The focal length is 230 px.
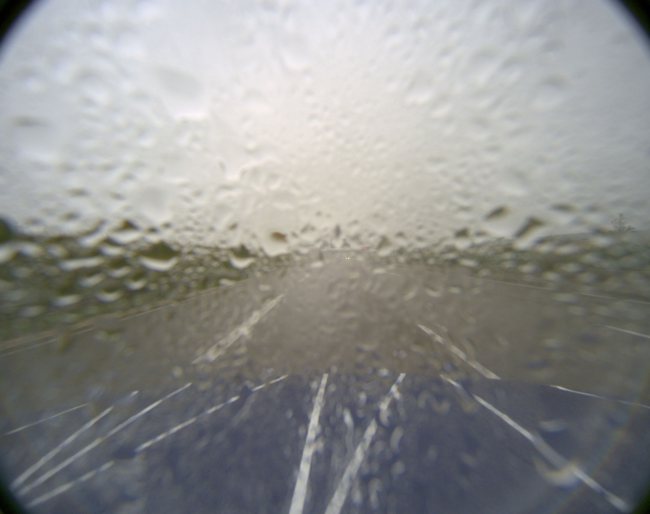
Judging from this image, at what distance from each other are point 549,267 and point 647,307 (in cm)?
523

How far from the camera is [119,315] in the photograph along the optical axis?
7.63 m

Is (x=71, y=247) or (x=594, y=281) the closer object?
(x=594, y=281)

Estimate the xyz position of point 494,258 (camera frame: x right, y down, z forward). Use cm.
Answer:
(1131, -10, 1533)

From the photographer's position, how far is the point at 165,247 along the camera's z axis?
19.2 meters

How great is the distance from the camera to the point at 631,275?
784cm

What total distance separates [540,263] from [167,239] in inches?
1068

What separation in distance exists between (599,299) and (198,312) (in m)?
13.5

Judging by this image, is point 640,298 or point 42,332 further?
point 640,298

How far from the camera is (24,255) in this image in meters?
9.55

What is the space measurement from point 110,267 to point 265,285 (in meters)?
8.09

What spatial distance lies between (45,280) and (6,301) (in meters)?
1.51

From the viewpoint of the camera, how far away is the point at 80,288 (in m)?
10.0

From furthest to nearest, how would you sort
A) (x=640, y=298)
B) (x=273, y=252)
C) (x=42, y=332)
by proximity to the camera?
1. (x=273, y=252)
2. (x=640, y=298)
3. (x=42, y=332)

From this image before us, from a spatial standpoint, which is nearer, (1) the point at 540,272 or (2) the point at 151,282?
(1) the point at 540,272

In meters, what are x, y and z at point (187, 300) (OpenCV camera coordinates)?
(-6.01, 1.75, 9.87)

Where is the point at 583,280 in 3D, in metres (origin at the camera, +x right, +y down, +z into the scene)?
(10.53, 0.87, 9.36)

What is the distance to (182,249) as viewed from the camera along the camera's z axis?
21.0 metres

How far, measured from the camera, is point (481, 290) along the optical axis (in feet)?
33.7

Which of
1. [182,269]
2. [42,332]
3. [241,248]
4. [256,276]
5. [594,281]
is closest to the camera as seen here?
[42,332]

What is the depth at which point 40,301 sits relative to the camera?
840 centimetres

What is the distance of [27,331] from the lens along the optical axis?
6633mm

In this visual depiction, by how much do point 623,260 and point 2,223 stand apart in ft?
83.6
